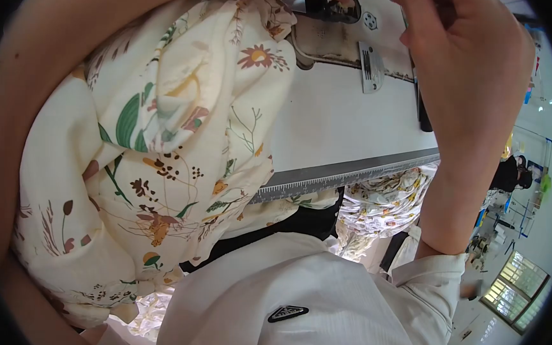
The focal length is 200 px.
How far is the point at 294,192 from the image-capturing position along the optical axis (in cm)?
21.3

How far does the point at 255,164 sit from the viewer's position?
0.427ft

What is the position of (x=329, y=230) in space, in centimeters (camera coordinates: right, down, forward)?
(11.8, 12.8, 41.4)

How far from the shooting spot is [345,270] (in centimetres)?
26.7

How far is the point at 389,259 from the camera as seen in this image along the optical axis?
5.692ft

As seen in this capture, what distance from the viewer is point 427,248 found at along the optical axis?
0.702 ft

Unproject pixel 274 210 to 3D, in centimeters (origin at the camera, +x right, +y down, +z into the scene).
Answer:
(-0.3, 6.6, 34.4)

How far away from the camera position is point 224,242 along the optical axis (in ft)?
0.983

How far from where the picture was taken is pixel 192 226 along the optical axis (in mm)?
112

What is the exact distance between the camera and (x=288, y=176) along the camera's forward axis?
197 mm

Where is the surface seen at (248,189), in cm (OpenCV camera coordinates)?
(-2.3, 1.4, 16.0)

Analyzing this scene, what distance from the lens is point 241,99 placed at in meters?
0.110
